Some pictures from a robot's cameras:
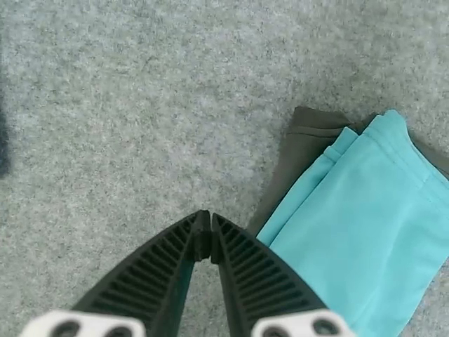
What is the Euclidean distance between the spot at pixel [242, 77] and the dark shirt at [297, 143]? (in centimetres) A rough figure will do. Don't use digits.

Eight centimetres.

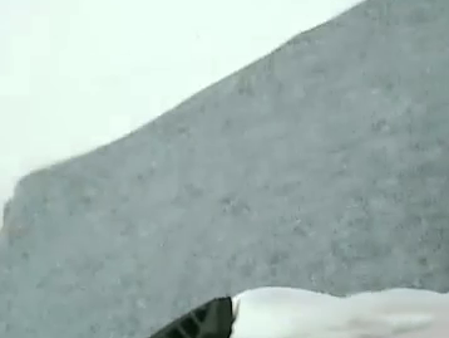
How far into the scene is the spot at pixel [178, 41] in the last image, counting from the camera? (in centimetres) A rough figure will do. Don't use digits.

Fifty-one centimetres.

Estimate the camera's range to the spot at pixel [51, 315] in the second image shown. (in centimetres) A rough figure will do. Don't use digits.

Fifty-four centimetres.

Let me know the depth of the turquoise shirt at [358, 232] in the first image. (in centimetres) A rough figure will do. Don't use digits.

Twenty-six centimetres.

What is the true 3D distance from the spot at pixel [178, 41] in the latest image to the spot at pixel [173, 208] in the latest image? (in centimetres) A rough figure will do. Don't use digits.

Fourteen centimetres.

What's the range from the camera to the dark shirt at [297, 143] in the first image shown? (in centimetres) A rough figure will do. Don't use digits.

Twenty-seven centimetres.

